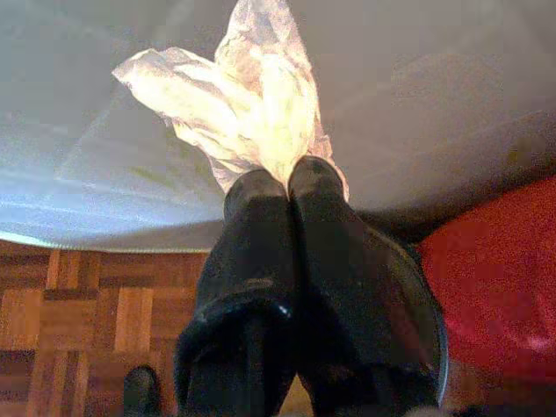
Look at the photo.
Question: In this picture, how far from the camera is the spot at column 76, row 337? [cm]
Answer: around 72 centimeters

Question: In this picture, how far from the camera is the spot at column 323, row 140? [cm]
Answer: around 11 centimeters

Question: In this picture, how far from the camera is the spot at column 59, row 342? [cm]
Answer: around 72 centimeters

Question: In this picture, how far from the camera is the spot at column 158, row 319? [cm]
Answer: around 71 centimeters

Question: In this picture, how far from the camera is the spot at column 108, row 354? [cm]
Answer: around 70 centimeters

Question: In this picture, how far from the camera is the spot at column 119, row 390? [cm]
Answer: around 68 centimeters

